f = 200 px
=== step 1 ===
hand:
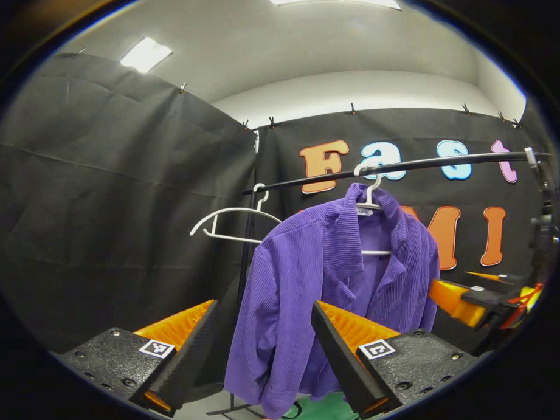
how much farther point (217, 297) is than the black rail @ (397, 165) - 48 centimetres
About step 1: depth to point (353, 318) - 11 centimetres
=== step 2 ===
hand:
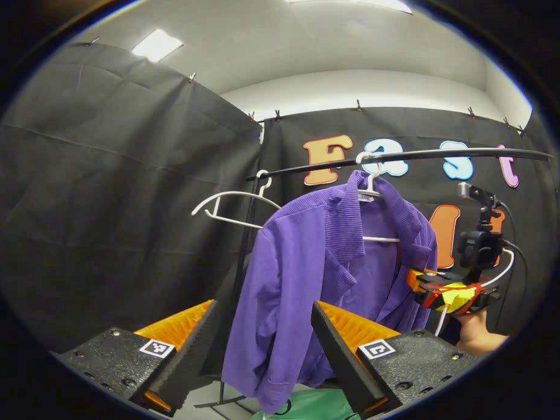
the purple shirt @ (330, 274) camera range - 29 centimetres
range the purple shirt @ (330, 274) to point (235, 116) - 116 centimetres
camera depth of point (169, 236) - 67 centimetres
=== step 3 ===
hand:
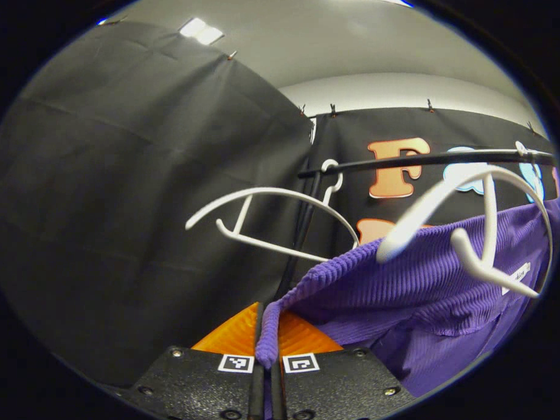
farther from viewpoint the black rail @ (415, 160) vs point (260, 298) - point (260, 298)
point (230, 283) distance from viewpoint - 60 centimetres
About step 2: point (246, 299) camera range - 28 centimetres
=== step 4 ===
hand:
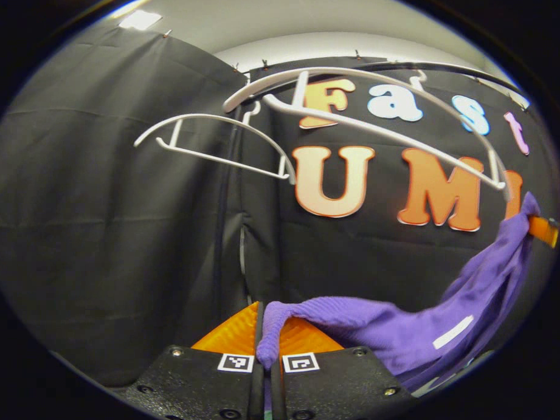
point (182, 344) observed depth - 54 centimetres
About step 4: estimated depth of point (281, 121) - 85 centimetres
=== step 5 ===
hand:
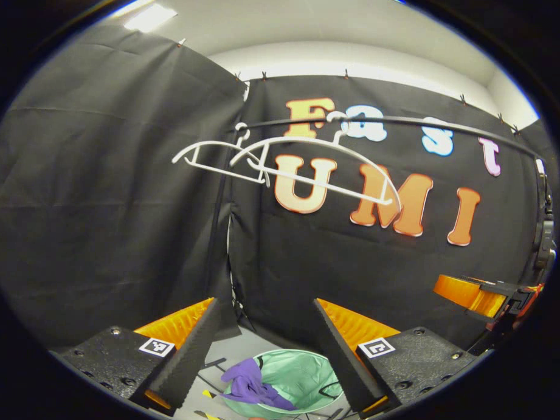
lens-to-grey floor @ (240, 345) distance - 87 centimetres
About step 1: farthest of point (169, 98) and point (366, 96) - point (366, 96)
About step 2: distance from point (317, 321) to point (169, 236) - 72 centimetres
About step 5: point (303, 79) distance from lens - 92 centimetres
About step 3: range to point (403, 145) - 67 centimetres
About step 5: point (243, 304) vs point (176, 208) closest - point (176, 208)
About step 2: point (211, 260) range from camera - 84 centimetres
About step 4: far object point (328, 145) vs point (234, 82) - point (234, 82)
